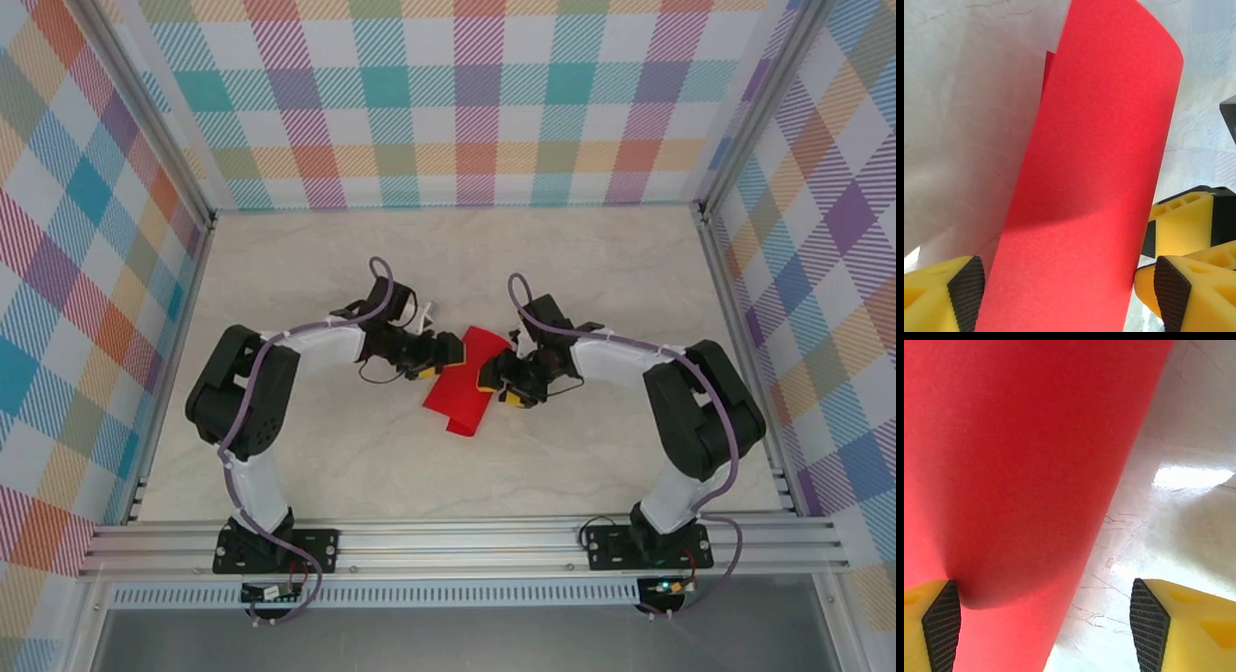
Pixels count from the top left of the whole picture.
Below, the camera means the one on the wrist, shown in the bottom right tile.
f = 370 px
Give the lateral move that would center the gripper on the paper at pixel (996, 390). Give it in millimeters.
left by 8 mm
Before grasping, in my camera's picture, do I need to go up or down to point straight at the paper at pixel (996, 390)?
up
